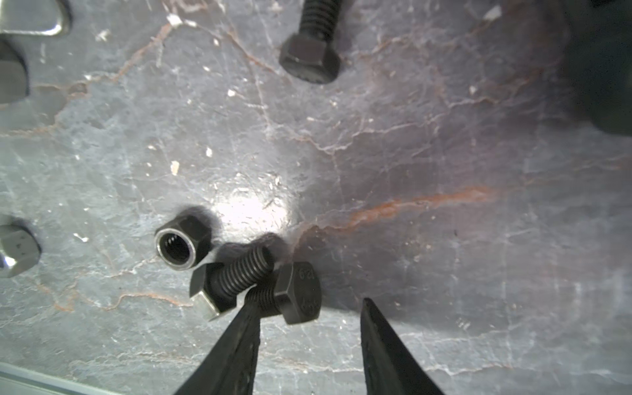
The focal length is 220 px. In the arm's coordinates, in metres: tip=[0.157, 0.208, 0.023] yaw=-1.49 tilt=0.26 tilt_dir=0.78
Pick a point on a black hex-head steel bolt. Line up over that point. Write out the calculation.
Black hex-head steel bolt: pixel (290, 297)
Going straight down, the gripper lands at: (308, 315)
Offset right in the picture ~ -0.006 m
Offset up in the picture ~ 0.015 m
Picture right, in the arm's axes = (cos(yaw), sin(yaw)) = (cos(-1.49), sin(-1.49)) = (0.081, -0.997)
Picture up, in the arm's axes = (-sin(yaw), cos(yaw)) = (0.997, 0.081)
Move = offset right * picture right + offset up * picture up = -0.006 * (0.081, -0.997) + 0.015 * (0.997, 0.081) = (0.014, 0.007) m
Goal = tip + move = (0.157, 0.208) + (0.014, 0.007) = (0.171, 0.215) m
Distance to move = sqrt(0.014**2 + 0.007**2) = 0.016 m
Lined up to begin with (within 0.02 m)? 0.016 < 0.02, so yes
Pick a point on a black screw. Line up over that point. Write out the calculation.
Black screw: pixel (251, 268)
Going straight down, the gripper lands at: (308, 315)
Offset right in the picture ~ -0.025 m
Offset up in the picture ~ 0.019 m
Picture right, in the arm's axes = (cos(yaw), sin(yaw)) = (cos(-1.49), sin(-1.49)) = (0.081, -0.997)
Picture up, in the arm's axes = (-sin(yaw), cos(yaw)) = (0.997, 0.081)
Move = offset right * picture right + offset up * picture up = -0.025 * (0.081, -0.997) + 0.019 * (0.997, 0.081) = (0.017, 0.026) m
Goal = tip + move = (0.157, 0.208) + (0.017, 0.026) = (0.174, 0.234) m
Distance to move = sqrt(0.017**2 + 0.026**2) = 0.031 m
Lined up to begin with (within 0.02 m)? 0.031 >= 0.02, so no
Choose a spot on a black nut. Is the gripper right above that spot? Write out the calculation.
Black nut: pixel (183, 239)
Going straight down, the gripper lands at: (308, 315)
Offset right in the picture ~ -0.062 m
Offset up in the picture ~ 0.024 m
Picture right, in the arm's axes = (cos(yaw), sin(yaw)) = (cos(-1.49), sin(-1.49)) = (0.081, -0.997)
Picture up, in the arm's axes = (-sin(yaw), cos(yaw)) = (0.997, 0.081)
Move = offset right * picture right + offset up * picture up = -0.062 * (0.081, -0.997) + 0.024 * (0.997, 0.081) = (0.019, 0.064) m
Goal = tip + move = (0.157, 0.208) + (0.019, 0.064) = (0.176, 0.272) m
Distance to move = sqrt(0.019**2 + 0.064**2) = 0.067 m
Lined up (within 0.02 m)? 0.067 >= 0.02, so no
